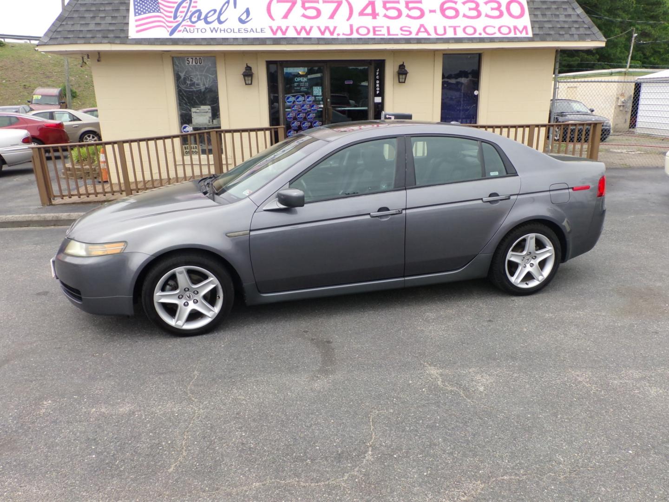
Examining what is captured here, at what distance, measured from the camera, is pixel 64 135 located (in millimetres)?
16688

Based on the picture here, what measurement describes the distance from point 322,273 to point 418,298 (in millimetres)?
1089

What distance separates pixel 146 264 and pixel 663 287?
15.3 feet

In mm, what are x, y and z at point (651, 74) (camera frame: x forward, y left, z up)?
(25156, -14679, 8196)

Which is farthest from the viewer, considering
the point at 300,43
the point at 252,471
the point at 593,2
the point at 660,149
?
the point at 593,2

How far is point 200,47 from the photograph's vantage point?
997 cm

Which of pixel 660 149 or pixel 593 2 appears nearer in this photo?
pixel 660 149

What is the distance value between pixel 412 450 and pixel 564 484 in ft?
2.46

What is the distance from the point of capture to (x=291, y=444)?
296 centimetres

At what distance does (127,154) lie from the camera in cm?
1136

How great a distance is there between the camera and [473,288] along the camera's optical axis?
5.22 m

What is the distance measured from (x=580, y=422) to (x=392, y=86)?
934 cm

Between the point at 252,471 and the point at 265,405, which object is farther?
the point at 265,405

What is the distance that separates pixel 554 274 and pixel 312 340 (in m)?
2.42

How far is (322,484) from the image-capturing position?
2660 millimetres

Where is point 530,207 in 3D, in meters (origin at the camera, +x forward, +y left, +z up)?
(4.75, -1.72, 0.38)

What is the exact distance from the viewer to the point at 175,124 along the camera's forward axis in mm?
11000

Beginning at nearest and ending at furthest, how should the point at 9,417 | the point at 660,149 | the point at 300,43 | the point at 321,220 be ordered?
the point at 9,417
the point at 321,220
the point at 300,43
the point at 660,149

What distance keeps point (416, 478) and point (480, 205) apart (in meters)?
2.61

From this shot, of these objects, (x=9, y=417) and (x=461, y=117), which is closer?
(x=9, y=417)

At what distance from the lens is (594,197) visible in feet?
16.4

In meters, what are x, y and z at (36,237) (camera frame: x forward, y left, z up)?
(7.57, 4.16, 0.18)

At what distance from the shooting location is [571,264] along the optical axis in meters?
5.91
